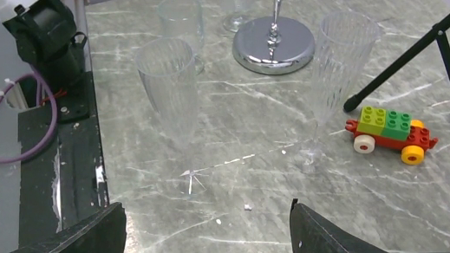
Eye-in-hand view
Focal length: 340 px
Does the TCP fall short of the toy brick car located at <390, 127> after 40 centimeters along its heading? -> no
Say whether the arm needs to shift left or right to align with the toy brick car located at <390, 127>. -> right
